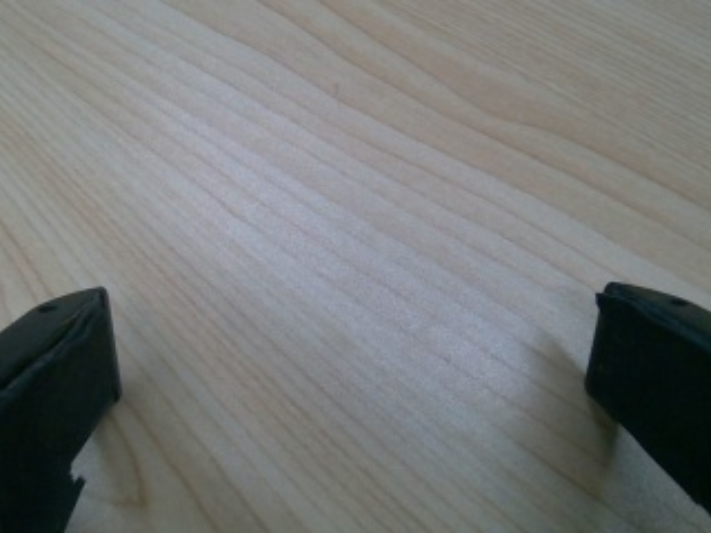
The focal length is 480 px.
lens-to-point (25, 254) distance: 4.1 inches
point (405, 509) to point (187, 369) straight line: 1.9 inches
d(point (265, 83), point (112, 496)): 4.2 inches
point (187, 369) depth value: 3.8 inches
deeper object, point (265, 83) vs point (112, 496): Point (265, 83)
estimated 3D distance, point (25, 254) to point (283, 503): 3.1 inches
